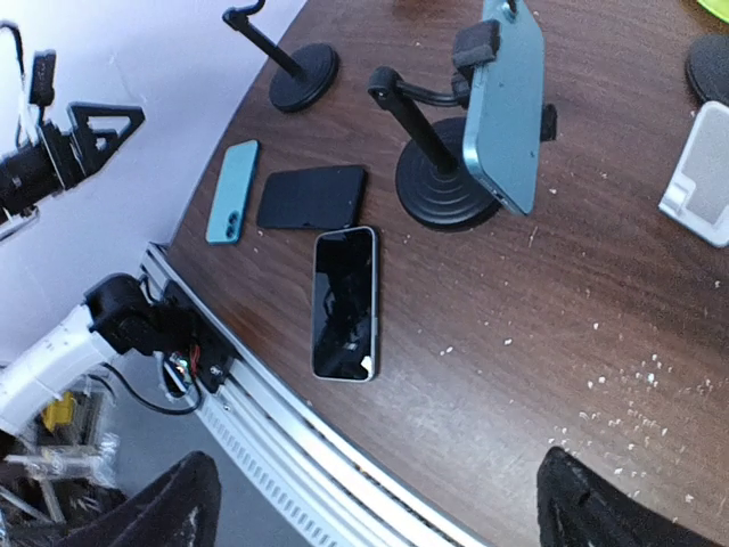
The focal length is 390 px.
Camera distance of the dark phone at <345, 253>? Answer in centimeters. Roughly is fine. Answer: 38
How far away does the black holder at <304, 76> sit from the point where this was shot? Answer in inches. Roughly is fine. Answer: 18
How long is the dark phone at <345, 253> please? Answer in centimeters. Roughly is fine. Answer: 15
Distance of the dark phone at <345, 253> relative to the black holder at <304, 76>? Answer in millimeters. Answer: 260
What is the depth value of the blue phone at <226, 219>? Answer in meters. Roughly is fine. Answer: 0.49
